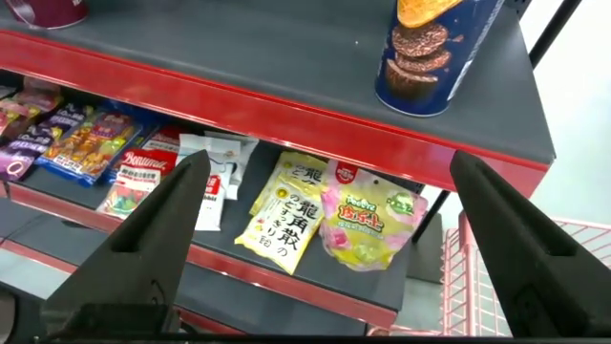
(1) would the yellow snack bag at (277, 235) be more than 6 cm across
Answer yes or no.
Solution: Yes
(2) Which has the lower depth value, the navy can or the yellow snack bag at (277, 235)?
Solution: navy can
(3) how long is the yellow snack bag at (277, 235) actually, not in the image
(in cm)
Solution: 18.2
